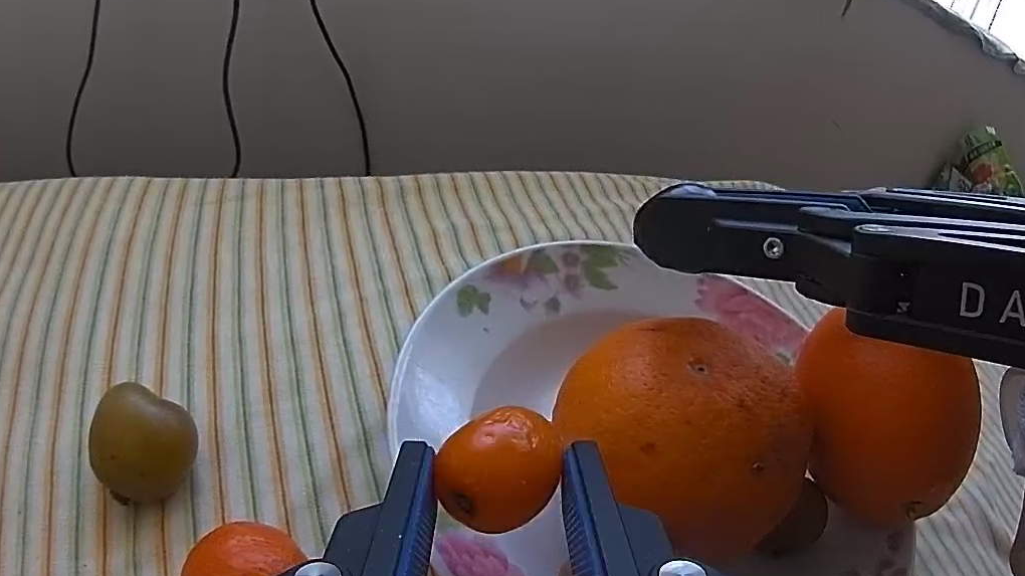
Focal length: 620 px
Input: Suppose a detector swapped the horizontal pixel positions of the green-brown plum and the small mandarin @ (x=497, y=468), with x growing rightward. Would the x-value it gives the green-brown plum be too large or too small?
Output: too large
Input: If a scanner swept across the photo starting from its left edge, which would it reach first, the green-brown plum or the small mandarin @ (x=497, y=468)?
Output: the green-brown plum
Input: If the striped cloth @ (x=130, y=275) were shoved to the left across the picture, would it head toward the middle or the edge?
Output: the edge
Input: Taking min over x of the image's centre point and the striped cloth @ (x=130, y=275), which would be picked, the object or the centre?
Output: the object
